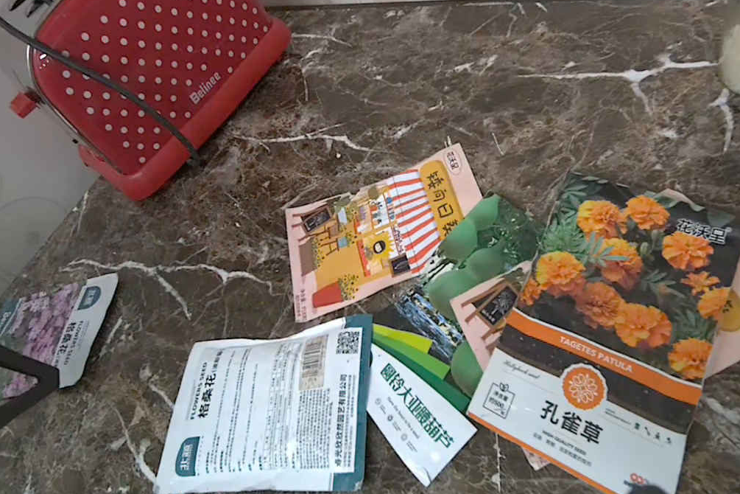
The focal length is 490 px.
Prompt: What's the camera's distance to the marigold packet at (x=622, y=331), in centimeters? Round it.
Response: 30

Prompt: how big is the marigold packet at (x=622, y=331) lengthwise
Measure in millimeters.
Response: 171

